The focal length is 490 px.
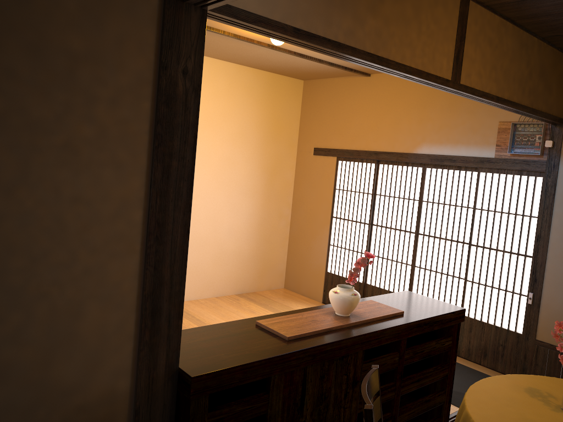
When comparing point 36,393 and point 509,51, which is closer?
point 36,393

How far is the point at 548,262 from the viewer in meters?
4.49

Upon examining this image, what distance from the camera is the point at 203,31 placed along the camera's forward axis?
194 cm

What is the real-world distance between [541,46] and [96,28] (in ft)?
11.8

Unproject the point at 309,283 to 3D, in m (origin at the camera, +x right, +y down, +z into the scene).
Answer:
(0.39, 1.22, 6.86)

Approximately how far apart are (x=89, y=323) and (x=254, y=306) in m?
4.54

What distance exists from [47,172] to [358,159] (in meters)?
4.96

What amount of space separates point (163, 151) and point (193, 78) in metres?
0.32

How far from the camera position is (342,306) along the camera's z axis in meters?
2.85

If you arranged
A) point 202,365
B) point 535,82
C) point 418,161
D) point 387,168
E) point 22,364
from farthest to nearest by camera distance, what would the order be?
point 387,168
point 418,161
point 535,82
point 202,365
point 22,364

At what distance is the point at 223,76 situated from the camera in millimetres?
6154

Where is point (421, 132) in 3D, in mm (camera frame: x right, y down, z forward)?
(1596, -736, 5537)

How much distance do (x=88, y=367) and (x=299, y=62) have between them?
15.4 feet

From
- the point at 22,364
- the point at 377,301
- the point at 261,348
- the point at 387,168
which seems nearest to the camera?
the point at 22,364

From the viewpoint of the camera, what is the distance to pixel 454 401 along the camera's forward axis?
4094 mm

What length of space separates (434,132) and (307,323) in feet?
11.3

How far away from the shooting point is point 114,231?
181cm

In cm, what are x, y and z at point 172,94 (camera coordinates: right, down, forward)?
(-42, -39, 188)

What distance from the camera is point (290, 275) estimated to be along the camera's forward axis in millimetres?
7160

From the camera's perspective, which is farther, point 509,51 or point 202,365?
point 509,51

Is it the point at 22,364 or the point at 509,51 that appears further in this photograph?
the point at 509,51

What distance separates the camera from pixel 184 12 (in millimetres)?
1875

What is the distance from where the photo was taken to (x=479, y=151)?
5021mm
